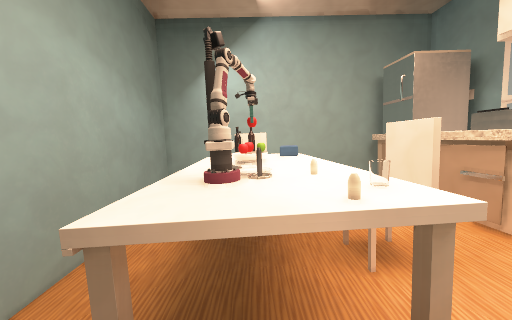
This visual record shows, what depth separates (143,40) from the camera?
119.20 inches

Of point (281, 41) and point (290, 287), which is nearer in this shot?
point (290, 287)

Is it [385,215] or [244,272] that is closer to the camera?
[385,215]

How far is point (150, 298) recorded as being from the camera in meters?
1.300

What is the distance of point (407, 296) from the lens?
4.011ft

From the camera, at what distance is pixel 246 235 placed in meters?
0.522

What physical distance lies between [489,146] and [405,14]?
2975mm

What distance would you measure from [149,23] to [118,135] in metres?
2.056

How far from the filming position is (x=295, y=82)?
3680 millimetres

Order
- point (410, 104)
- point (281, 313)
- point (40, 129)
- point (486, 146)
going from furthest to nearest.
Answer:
point (410, 104) > point (486, 146) > point (40, 129) > point (281, 313)

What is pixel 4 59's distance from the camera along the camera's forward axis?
123.5 centimetres

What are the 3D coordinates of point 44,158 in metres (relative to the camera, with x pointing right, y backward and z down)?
(-1.437, -1.450, -0.010)

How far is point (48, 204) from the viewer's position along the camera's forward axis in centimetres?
146.2

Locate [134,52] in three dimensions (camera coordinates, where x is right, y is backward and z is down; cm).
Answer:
(-156.8, -275.3, -138.8)

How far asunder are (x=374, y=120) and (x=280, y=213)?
3.965 metres

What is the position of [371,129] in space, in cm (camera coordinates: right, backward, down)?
(207.4, -382.9, -54.8)

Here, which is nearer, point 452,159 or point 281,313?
point 281,313

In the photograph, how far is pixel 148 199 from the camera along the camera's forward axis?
0.725 metres

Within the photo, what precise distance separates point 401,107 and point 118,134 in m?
3.712

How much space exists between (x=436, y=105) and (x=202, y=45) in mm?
3594

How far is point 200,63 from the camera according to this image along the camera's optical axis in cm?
356.9

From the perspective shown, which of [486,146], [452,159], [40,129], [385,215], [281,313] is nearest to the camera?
[385,215]

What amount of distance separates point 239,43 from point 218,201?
357.7 cm
